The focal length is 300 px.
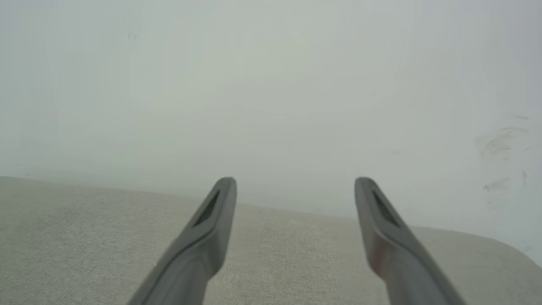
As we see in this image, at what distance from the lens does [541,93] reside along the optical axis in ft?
1.691

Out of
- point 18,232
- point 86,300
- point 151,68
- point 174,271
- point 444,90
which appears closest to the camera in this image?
point 174,271

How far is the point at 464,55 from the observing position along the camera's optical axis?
0.524 meters

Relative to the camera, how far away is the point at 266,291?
0.318 metres

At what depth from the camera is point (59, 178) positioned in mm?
802

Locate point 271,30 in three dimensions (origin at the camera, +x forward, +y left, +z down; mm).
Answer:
(577, -1, -228)

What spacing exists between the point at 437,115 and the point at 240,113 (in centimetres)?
39.6

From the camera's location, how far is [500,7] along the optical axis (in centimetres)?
48.8

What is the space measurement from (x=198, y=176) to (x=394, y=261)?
2.194 feet

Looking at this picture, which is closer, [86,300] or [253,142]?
[86,300]

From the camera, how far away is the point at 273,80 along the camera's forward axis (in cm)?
60.6

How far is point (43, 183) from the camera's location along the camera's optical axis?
566 mm

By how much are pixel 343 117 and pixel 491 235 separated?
0.431 meters

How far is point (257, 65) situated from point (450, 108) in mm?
382

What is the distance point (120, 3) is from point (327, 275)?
0.630 meters

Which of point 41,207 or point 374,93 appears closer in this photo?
point 41,207

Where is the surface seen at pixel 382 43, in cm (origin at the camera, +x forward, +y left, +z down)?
(54.5, -20.3, -20.0)

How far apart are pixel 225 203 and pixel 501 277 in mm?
450

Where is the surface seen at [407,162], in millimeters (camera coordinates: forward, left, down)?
(608, -286, 20)

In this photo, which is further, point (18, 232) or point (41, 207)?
point (41, 207)

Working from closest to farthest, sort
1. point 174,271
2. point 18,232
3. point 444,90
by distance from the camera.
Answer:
point 174,271 < point 18,232 < point 444,90

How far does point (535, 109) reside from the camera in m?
0.526

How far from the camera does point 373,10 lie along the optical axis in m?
0.532
